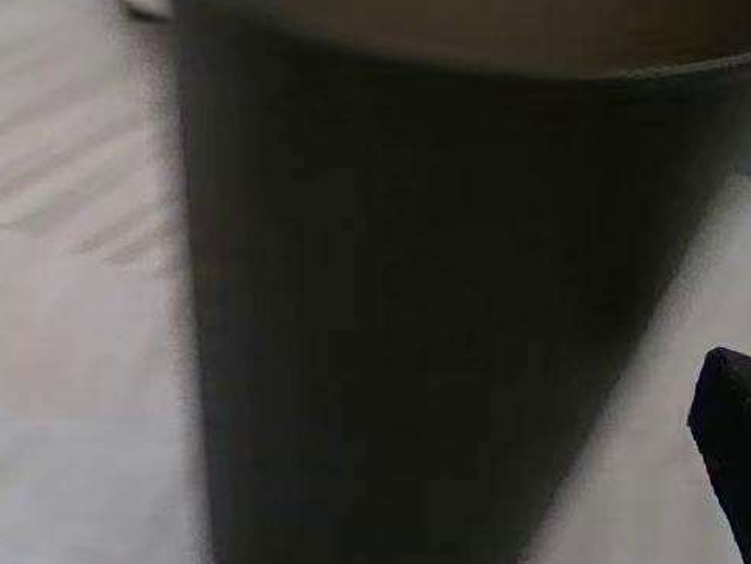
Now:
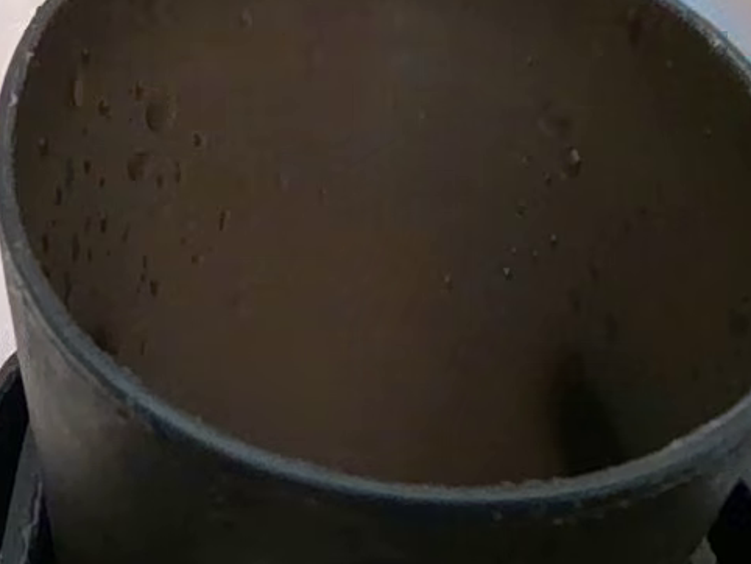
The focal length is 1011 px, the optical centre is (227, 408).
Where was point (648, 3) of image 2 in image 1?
on the gripper
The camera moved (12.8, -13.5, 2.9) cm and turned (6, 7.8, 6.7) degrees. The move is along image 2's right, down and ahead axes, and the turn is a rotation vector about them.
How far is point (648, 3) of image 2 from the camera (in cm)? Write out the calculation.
Match in image 1: it moves with the camera, so can't triangulate
Depth ≈ 10.0 cm
